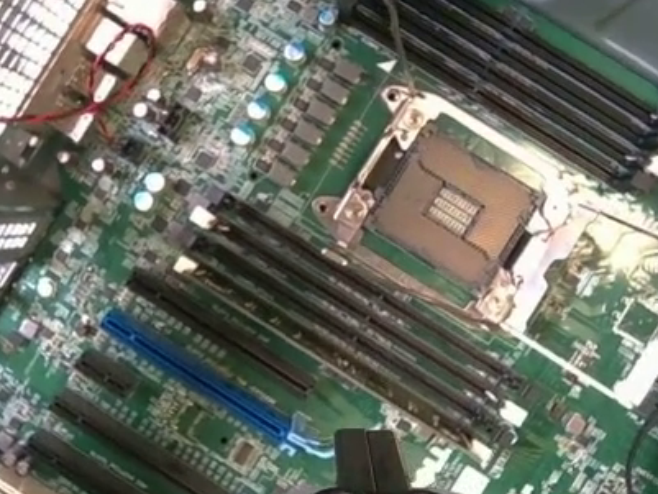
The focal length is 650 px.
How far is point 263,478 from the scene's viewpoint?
284mm

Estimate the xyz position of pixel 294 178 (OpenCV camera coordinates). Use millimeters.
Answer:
(-15, -29, 272)

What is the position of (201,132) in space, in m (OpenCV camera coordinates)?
(-0.056, -0.050, 0.277)

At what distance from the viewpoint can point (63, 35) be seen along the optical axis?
0.238 metres

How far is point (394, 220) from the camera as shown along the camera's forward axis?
0.276 meters

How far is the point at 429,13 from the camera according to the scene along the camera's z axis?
271 millimetres

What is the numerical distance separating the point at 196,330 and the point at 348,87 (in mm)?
121

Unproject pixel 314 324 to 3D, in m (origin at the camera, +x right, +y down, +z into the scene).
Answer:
(-0.006, 0.033, 0.280)

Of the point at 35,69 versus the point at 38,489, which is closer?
the point at 35,69

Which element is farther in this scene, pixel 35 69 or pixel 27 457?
pixel 27 457

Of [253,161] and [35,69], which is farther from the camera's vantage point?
[253,161]

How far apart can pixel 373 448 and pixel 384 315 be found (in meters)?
0.142

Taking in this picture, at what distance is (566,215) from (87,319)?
0.210 metres

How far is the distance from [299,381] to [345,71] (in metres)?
0.131

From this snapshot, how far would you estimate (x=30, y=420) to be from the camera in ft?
0.925

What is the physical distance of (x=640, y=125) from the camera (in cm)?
27.4

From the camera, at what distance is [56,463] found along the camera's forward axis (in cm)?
27.4

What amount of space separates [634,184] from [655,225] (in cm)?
2.9

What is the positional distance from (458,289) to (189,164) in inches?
5.02

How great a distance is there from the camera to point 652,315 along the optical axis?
0.281 metres

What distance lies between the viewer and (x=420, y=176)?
0.905 feet
